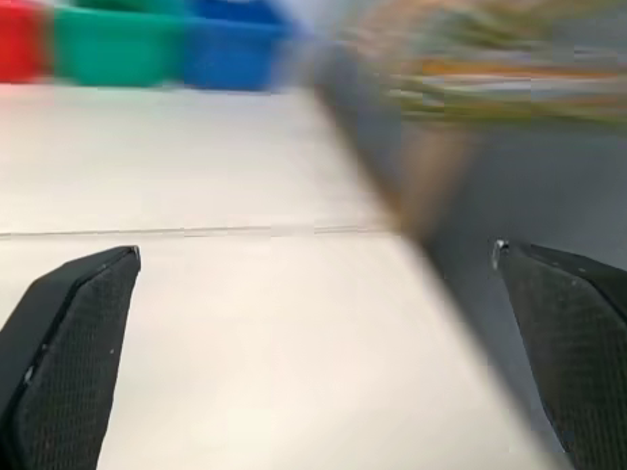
1. Let me know whether the spot at pixel <65, 450> is farther from the camera than 10 cm. Format: JSON
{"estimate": false}
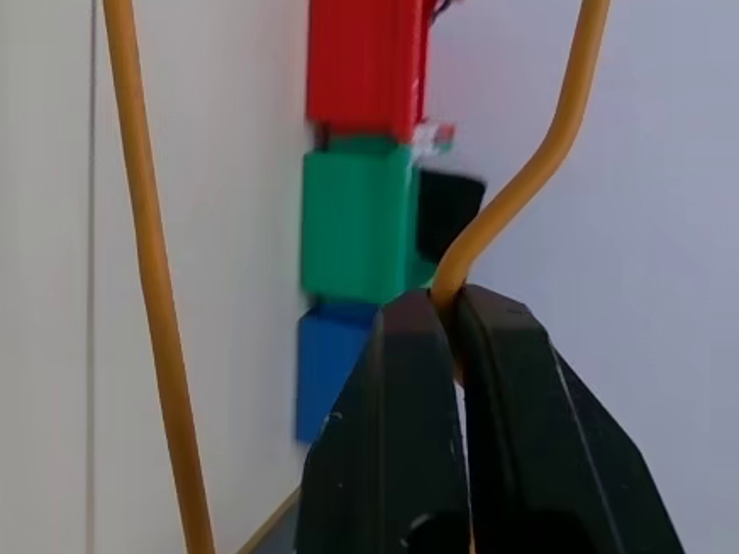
2. Let me know whether the spot at pixel <499, 431> is farther from the camera than 3 cm. Format: JSON
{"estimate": true}
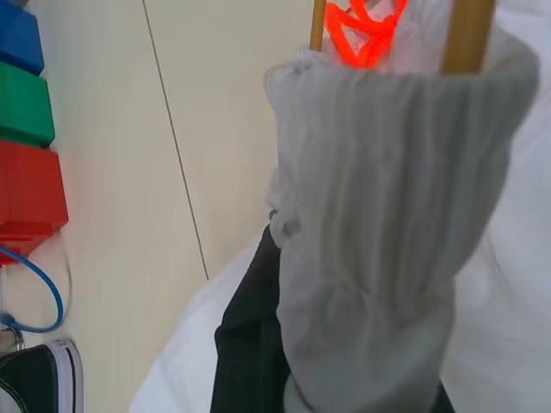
3. Let me know whether the spot at pixel <365, 354> is farther from the camera than 3 cm. Format: JSON
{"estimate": true}
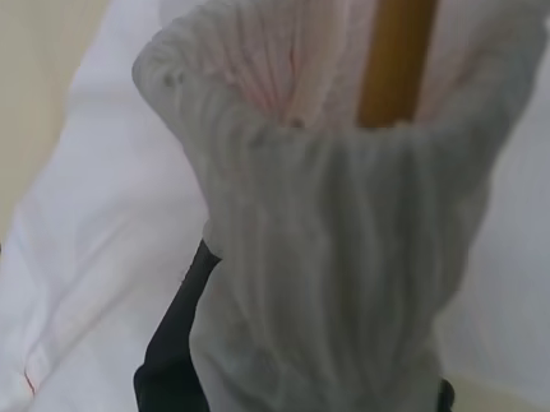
4. Let me know whether the spot at pixel <27, 9> is farther from the camera than 10 cm. Format: JSON
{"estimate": true}
